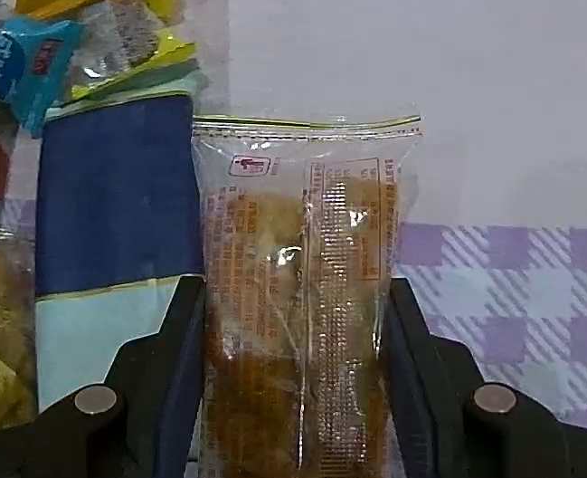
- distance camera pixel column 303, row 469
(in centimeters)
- Around 10.0 centimeters.
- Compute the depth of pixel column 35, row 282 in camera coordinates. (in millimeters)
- Around 138 millimeters.
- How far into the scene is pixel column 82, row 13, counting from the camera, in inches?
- Around 6.3 inches.
